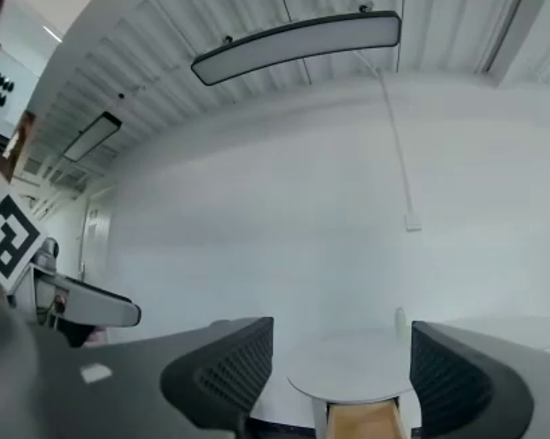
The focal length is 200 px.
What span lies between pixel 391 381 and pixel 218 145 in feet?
5.901

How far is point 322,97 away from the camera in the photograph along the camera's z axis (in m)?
1.364

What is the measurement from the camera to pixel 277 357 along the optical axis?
107.8 cm

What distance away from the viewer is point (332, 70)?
131.0 centimetres

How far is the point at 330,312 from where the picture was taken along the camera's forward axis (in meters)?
1.009

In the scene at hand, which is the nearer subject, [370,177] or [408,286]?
[408,286]

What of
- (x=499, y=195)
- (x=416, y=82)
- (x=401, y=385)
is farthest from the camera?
(x=416, y=82)

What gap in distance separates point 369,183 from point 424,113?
666mm

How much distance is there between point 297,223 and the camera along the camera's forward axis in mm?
1202

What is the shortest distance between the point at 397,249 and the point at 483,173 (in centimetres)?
74.3

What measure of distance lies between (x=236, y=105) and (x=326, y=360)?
1.924m

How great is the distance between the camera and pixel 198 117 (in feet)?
6.175

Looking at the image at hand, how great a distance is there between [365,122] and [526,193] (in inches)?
46.26

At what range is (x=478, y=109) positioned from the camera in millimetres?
844

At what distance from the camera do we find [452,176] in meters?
0.863

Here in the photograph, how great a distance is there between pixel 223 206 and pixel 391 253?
3.721ft

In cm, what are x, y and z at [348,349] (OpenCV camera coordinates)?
(27.5, 54.8, 71.3)

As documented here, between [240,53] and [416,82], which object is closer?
[240,53]

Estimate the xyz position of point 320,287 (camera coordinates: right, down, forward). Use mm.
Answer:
(237, 379, 1060)

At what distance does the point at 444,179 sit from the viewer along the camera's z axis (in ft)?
2.897

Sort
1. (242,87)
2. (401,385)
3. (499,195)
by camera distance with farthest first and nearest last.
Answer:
(242,87) → (499,195) → (401,385)

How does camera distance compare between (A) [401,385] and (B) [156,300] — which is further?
(B) [156,300]

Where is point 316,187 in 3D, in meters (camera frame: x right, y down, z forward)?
(0.246, -0.197, 1.205)
